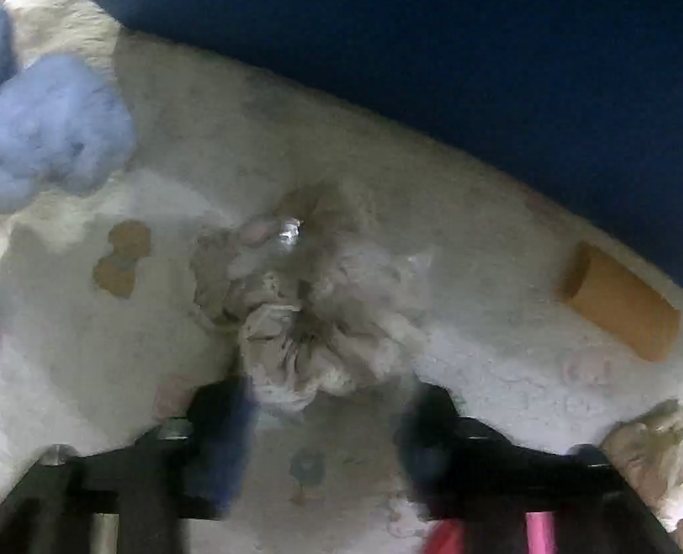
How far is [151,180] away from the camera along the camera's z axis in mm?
137

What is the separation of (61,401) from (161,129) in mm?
112

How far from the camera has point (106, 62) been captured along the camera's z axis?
0.144 m

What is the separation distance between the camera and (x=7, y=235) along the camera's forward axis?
13.6cm

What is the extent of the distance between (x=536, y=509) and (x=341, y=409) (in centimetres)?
7.0

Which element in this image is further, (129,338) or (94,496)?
(129,338)

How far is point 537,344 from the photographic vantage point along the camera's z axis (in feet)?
0.413

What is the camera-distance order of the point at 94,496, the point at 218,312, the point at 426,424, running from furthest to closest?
the point at 218,312 → the point at 426,424 → the point at 94,496

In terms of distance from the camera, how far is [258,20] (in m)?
0.095

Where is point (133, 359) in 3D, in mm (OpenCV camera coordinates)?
(-71, 30, 127)

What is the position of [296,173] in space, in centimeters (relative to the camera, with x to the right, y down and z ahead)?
(-1.5, -3.5, 13.5)

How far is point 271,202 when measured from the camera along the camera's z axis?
0.134m

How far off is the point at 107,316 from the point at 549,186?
0.157m

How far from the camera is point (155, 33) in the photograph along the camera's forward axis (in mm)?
139

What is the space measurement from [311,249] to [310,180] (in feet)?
0.095

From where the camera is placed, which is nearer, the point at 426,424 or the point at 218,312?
the point at 426,424

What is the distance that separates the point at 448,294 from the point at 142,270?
105 millimetres

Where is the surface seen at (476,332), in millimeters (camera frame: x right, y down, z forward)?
(44, 18, 127)

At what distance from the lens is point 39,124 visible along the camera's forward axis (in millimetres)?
65

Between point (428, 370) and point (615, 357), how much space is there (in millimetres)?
73

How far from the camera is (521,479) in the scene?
69 millimetres

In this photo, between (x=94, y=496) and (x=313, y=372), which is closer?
(x=94, y=496)

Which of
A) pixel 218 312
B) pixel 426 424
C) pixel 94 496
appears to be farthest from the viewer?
pixel 218 312
